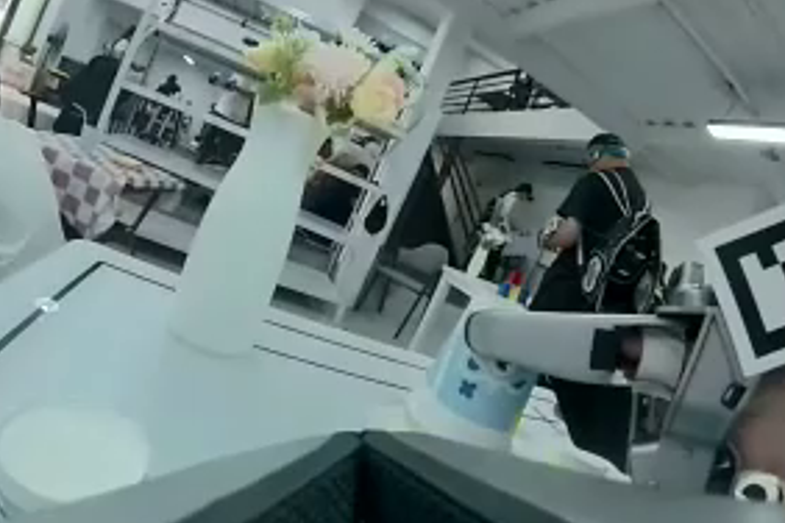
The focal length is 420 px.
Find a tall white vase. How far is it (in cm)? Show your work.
Pixel: (221, 296)
Opposite edges: (207, 214), (289, 242)
Apparent size = sqrt((289 - 207)^2 + (242 - 214)^2) = 87 px
Actual size ≈ 7.9 cm
Distance = focal length * actual size / apparent size = 420 * 7.9 / 87 = 38.1 cm
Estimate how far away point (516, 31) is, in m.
3.266
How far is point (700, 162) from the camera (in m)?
3.854
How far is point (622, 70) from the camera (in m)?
3.280
